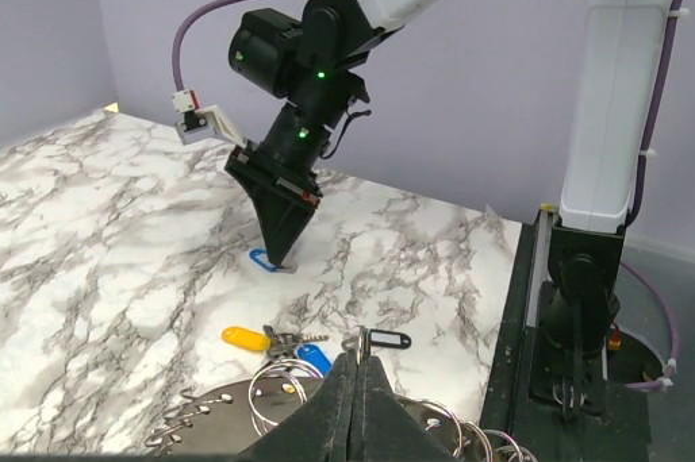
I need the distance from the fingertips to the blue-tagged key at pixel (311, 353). 35.7 cm away.
